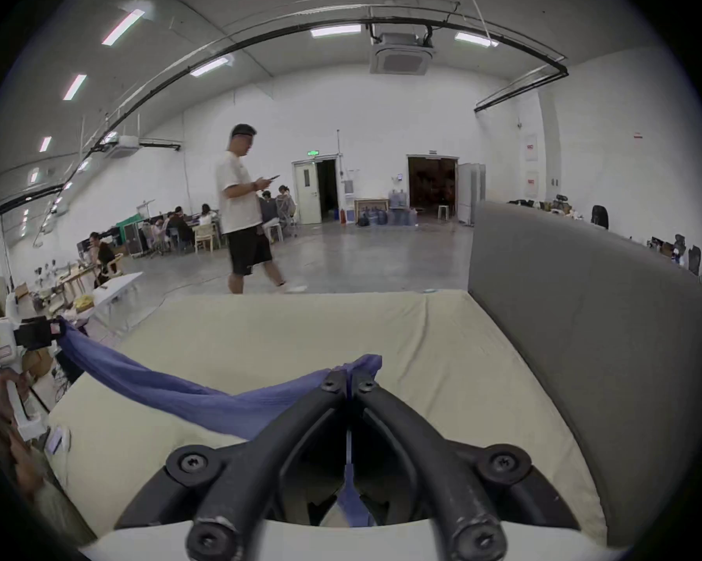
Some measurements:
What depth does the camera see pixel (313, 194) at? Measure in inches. The depth is 261.0in.
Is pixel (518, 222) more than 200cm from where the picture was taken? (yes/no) No
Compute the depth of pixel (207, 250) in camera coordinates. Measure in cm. 493.1cm.
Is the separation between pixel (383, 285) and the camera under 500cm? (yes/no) Yes
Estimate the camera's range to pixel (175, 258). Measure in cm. It's 460.1cm away.
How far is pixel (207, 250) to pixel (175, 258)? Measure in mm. 976mm
